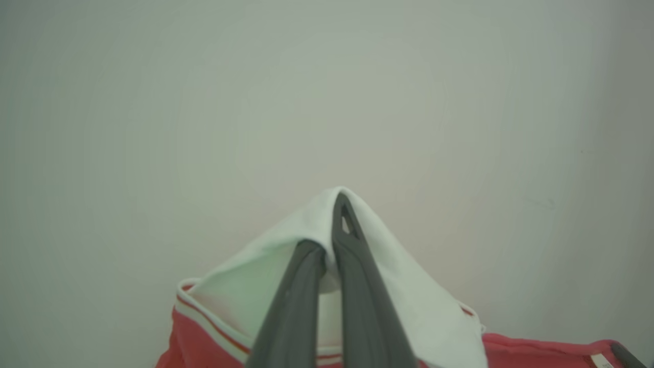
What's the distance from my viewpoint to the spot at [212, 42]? Roughly 291 millimetres from the viewpoint.
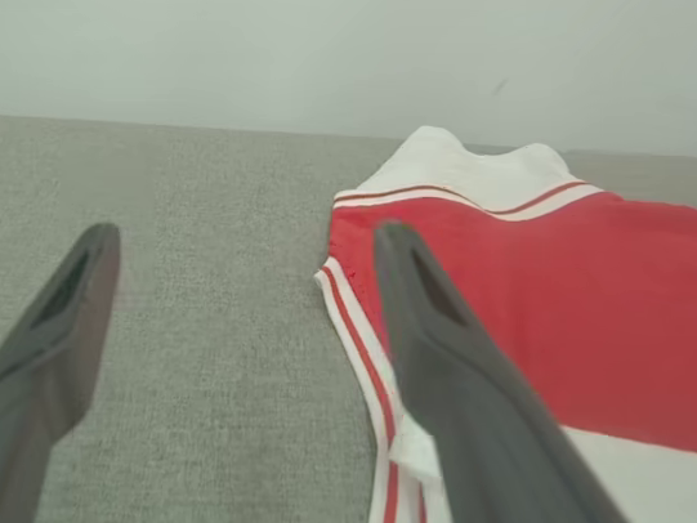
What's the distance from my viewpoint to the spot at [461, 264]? Roughly 310 millimetres from the viewpoint.
